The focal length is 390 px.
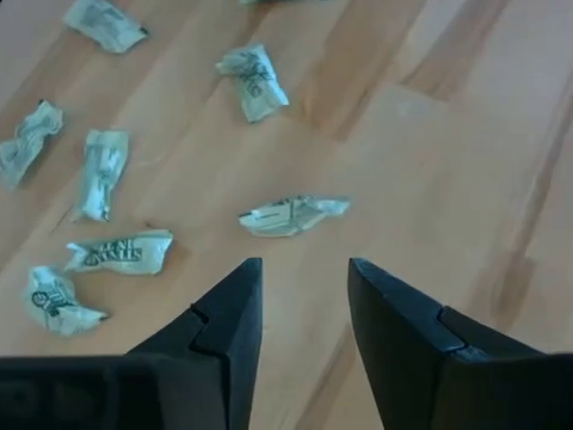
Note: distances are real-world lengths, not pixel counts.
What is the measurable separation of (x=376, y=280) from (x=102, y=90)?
224mm

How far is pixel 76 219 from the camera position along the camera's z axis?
0.216 m

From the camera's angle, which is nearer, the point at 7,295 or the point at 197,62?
the point at 7,295

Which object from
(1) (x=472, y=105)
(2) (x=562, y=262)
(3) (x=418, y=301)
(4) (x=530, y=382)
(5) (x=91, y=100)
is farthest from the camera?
(5) (x=91, y=100)

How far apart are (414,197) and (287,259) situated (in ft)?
0.243

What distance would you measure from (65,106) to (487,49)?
25.9 cm

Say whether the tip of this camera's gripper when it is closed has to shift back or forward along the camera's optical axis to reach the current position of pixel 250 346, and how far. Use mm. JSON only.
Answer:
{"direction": "back", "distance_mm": 30}

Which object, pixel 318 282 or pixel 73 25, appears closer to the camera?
pixel 318 282

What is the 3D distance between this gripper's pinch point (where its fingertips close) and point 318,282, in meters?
0.088

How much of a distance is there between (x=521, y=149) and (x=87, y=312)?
23.9 cm

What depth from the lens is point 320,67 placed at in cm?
23.4

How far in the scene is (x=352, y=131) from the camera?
21.9cm

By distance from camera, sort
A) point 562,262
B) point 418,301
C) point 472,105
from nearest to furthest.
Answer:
point 418,301 < point 562,262 < point 472,105

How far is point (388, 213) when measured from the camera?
0.203 m

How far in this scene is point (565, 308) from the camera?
18.3cm

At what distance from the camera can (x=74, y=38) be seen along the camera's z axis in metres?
0.257

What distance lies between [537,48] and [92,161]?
0.865 ft

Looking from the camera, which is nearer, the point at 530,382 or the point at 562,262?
the point at 530,382

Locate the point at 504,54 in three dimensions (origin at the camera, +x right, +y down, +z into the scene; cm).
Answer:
(12.6, -9.3, 22.6)

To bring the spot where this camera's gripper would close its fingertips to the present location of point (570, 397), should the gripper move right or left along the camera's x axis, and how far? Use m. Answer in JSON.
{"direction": "right", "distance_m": 0.021}

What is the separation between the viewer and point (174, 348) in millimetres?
59

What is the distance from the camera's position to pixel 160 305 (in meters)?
0.198

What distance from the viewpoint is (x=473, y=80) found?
22.2 centimetres

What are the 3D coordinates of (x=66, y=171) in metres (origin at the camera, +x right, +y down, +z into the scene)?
(-0.130, -0.026, 0.226)

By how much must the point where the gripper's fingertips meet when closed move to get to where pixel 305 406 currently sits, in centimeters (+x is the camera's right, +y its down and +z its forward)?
(0.1, 7.0, 6.9)

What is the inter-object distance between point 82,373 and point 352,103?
21.4 cm

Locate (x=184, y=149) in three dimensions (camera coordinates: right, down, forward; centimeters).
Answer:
(-5.9, -3.8, 22.4)
